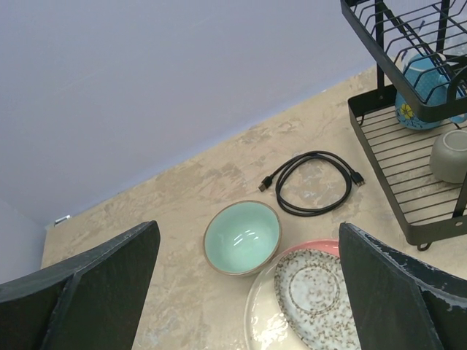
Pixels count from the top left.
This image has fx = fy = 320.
Seen from the wrist camera, is moving the small grey mug toward the teal bowl at (242, 232) a move to the right or to the left? left
which way does the small grey mug need to move to get to the grey speckled oval dish at (309, 282)? left or right? left
Suppose the fingers open to 20 cm. Is the teal bowl at (242, 232) too wide to slip between them? No
To reach the small grey mug, which vertical direction in the picture must the grey speckled oval dish at (309, 282) travel? up
